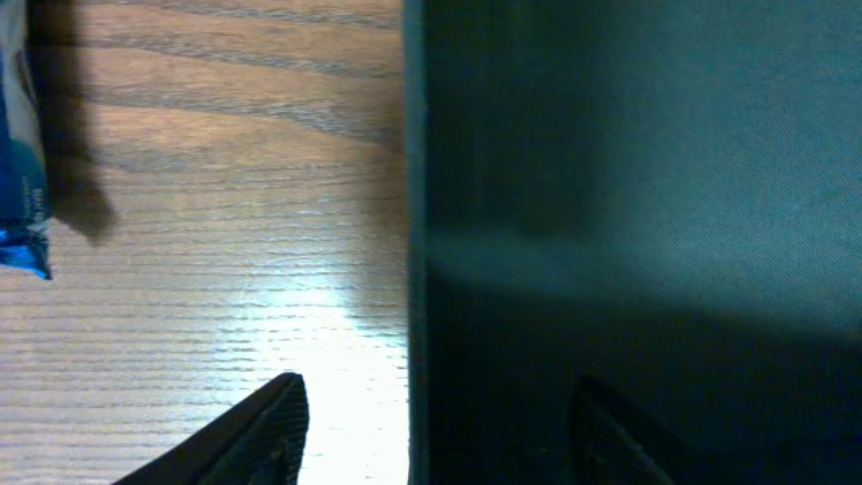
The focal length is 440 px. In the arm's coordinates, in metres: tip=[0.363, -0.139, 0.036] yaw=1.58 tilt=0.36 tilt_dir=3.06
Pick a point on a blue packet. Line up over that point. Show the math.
Blue packet: at (24, 214)
Where the gripper would land: (426, 339)
Offset right in the image ≈ -0.108 m
Offset up in the image ≈ 0.038 m
Image right, in the arm's axes = (cos(yaw), sin(yaw)) = (cos(1.58), sin(1.58)) = (-0.009, 1.000)
Image up, in the arm's axes = (-sin(yaw), cos(yaw)) = (-1.000, -0.009)
Move = offset right * image right + offset up * image up = -0.108 * (-0.009, 1.000) + 0.038 * (-1.000, -0.009) = (-0.037, -0.108) m
Target = tip + move = (0.363, -0.139) + (-0.037, -0.108) = (0.326, -0.247) m
Length of the move = sqrt((-0.037)^2 + (-0.108)^2) = 0.114 m
Lined up already (within 0.02 m)? 0.114 >= 0.02, so no
